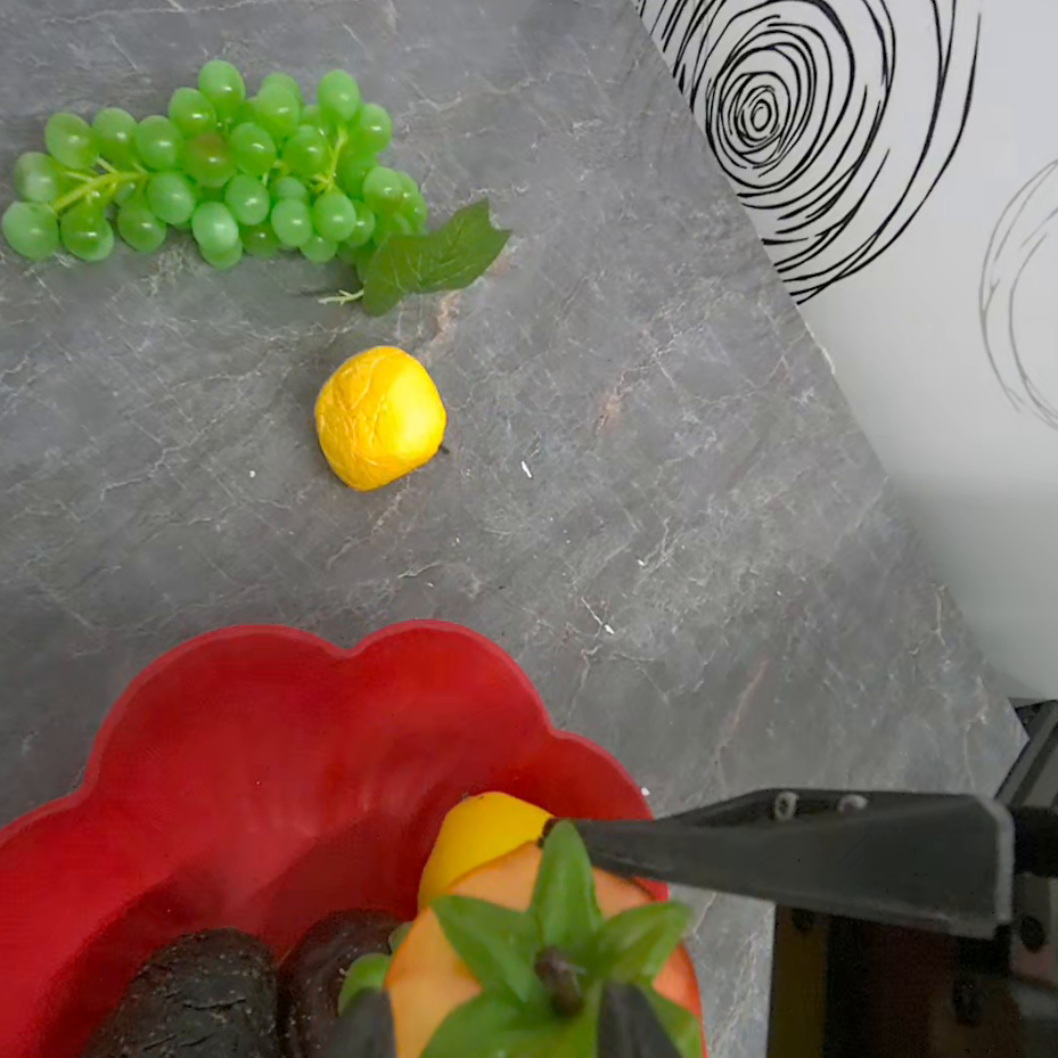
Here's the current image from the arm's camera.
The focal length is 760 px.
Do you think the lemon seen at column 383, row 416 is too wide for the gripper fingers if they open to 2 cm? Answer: Yes.
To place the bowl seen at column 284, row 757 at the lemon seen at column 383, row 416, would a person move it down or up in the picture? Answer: Up.
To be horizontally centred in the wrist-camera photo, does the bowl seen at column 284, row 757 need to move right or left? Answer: Right.
